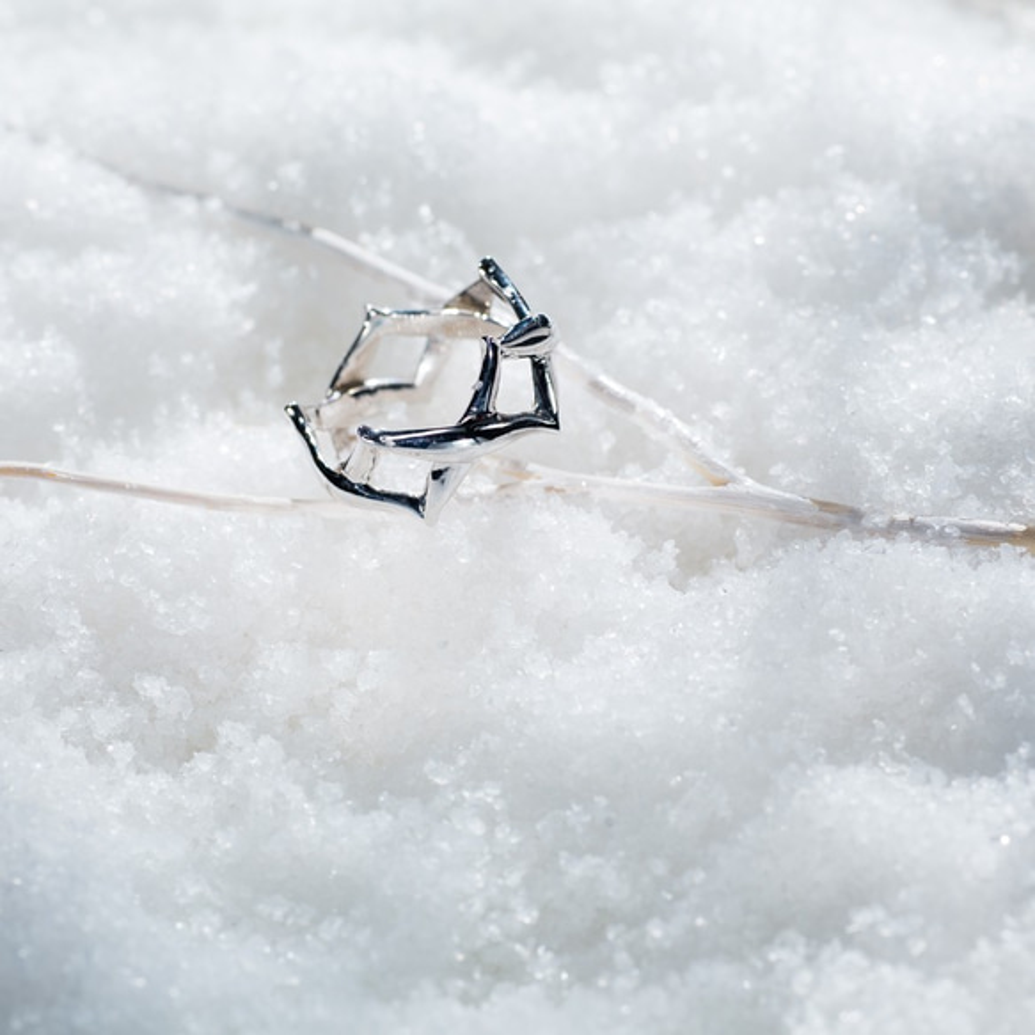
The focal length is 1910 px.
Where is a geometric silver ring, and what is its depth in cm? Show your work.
Position in the image: (428, 444)
Edges: (325, 480), (538, 313)
Size in the image = √((538 - 325)² + (480 - 313)²) = 271 px
Physical size ≈ 2.1 cm
Distance from the camera = focal length × physical size / size in the image = 1910 × 2.1 / 271 = 14.8 cm
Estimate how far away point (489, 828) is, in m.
0.134
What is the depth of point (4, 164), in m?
0.179
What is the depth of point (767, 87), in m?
0.183
